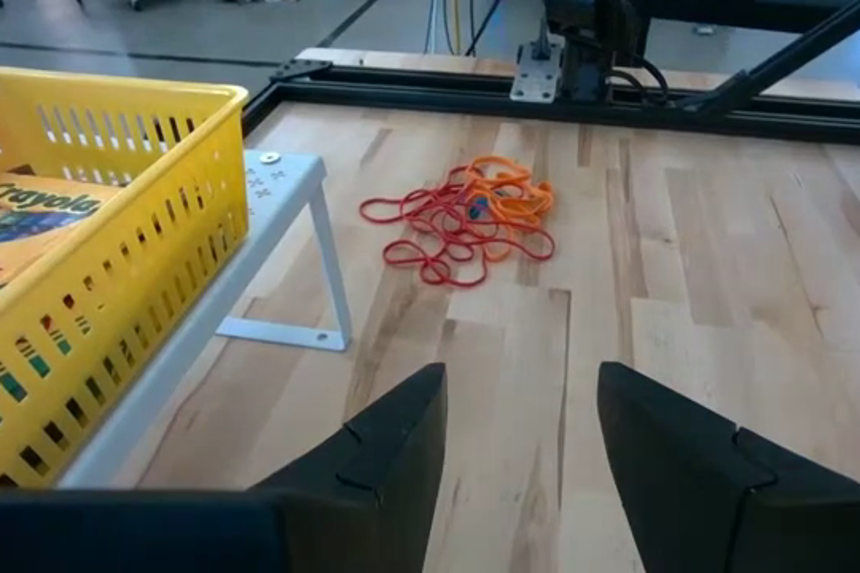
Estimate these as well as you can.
Where does the yellow basket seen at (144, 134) sit relative to the end effector, in its frame, along all three axes? Left by 13.9 centimetres, up by 4.5 centimetres, forward by 10.8 centimetres
